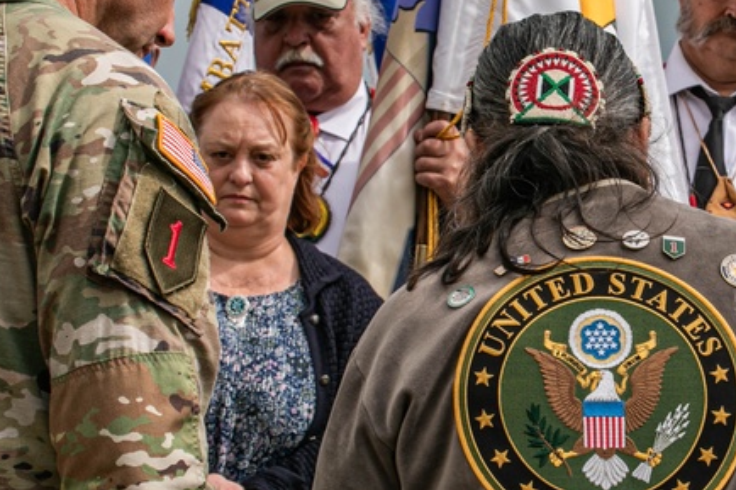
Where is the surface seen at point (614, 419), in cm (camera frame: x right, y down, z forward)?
(40, 28, 301)

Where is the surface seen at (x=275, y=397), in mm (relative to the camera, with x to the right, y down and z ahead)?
(-220, 367, 4561)

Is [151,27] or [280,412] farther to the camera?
[280,412]

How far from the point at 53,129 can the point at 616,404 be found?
3.24 feet

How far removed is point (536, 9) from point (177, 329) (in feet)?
8.71

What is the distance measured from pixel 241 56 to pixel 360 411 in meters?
4.06

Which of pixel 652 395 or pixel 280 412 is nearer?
pixel 652 395

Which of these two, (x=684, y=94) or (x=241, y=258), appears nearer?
(x=241, y=258)

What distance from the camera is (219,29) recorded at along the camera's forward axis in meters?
7.11

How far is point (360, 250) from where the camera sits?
5.32 m

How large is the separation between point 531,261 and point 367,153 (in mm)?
2274

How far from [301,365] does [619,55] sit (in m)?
1.54

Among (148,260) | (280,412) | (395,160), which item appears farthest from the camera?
(395,160)

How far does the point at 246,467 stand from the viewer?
4.53m

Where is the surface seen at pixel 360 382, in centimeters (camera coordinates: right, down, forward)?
(-1, 23, 323)

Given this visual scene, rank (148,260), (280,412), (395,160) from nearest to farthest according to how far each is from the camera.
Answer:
1. (148,260)
2. (280,412)
3. (395,160)

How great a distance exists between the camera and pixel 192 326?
2985 millimetres

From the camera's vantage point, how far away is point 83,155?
2932mm

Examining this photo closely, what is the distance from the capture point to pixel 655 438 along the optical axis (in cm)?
299

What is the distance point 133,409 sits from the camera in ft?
9.26

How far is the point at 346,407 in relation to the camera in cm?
323

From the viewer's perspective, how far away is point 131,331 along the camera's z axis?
2865 millimetres

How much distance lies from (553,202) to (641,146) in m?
0.27
